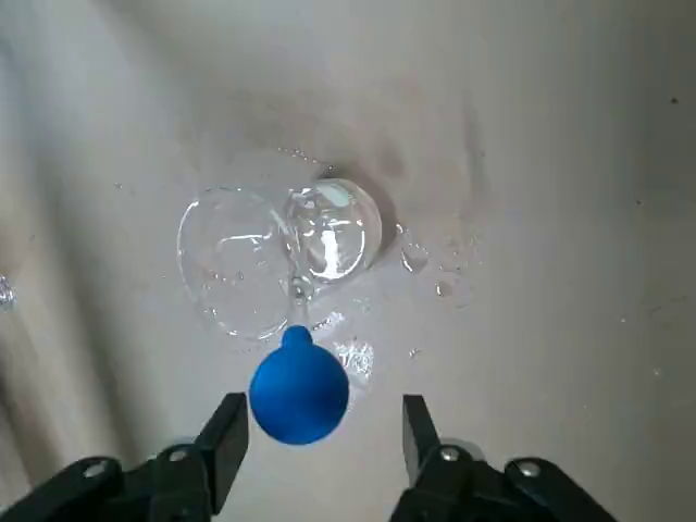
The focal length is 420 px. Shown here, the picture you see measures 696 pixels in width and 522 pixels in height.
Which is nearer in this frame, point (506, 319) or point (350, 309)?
point (506, 319)

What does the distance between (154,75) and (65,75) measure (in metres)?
0.140

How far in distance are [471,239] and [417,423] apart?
7.82 inches

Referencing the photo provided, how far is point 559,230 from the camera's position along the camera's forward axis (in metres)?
0.271

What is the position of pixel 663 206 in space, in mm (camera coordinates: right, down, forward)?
(183, -33, 243)

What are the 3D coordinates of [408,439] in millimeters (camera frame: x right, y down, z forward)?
(18, 54, 127)

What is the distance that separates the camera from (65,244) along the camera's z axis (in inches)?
20.93

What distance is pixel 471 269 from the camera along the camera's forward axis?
303 millimetres

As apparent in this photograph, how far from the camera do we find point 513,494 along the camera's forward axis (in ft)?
0.311

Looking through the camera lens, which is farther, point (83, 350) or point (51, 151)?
point (83, 350)

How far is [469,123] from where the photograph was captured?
0.922ft

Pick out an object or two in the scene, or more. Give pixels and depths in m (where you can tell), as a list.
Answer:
- pipette (298, 384): 0.134 m
- short glass beaker (234, 268)

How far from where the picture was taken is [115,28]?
408 mm

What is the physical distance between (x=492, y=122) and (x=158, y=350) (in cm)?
43.5

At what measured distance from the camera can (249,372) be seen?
433mm

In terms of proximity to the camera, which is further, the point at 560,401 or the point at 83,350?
the point at 83,350

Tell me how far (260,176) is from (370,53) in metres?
0.137

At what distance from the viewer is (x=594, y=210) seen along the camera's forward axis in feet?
0.850
